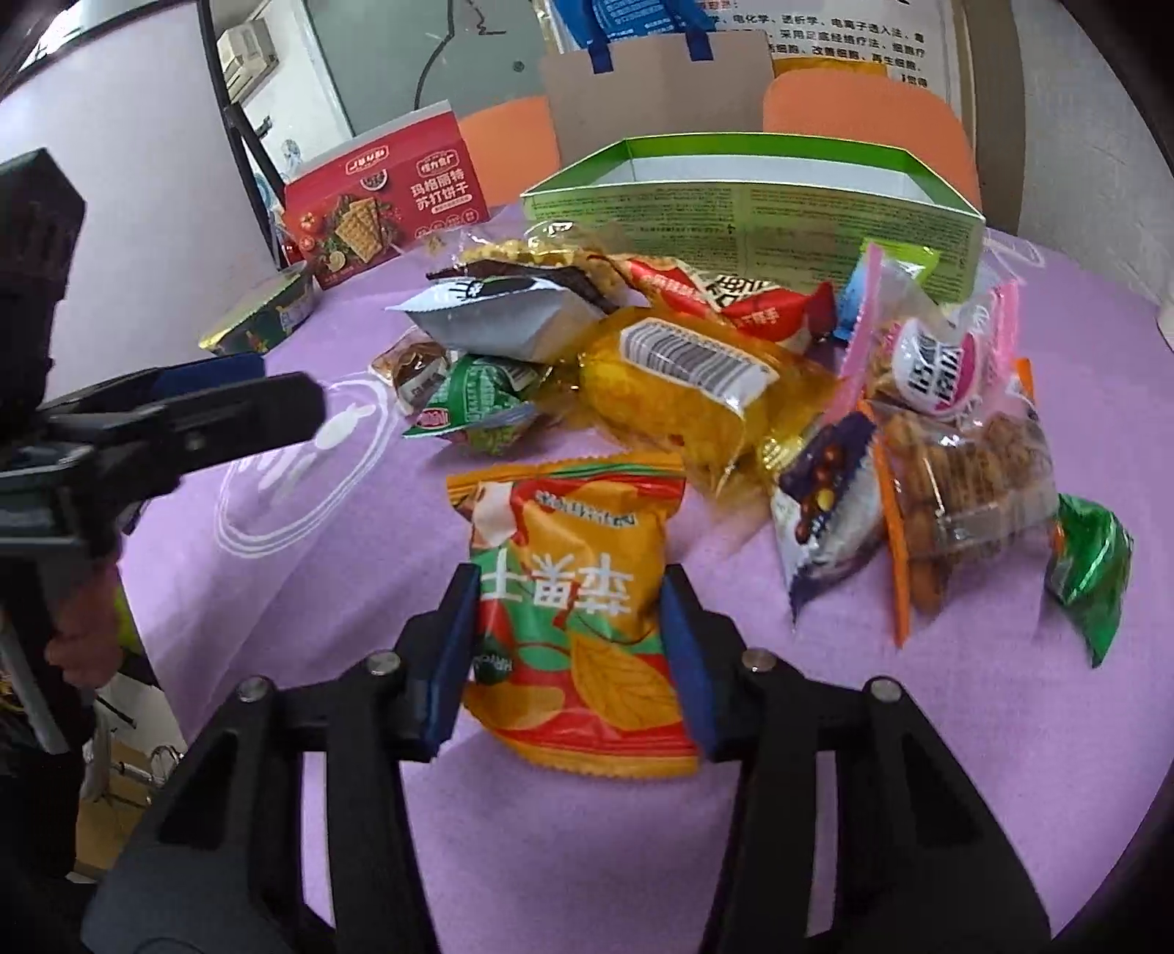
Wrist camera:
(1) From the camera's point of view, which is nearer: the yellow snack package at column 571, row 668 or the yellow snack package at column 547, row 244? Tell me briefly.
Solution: The yellow snack package at column 571, row 668 is closer to the camera.
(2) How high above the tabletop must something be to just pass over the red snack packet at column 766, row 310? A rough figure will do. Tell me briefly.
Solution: It reaches 6 cm.
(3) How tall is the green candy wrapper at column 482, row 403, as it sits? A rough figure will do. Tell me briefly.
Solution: It stands 4 cm high.
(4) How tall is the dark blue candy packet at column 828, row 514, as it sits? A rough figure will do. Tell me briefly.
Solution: Its top is 5 cm up.
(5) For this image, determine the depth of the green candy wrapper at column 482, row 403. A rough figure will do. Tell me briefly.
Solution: About 17 cm from the camera.
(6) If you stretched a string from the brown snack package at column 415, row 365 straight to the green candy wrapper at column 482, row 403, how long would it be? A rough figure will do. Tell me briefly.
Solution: About 7 cm apart.
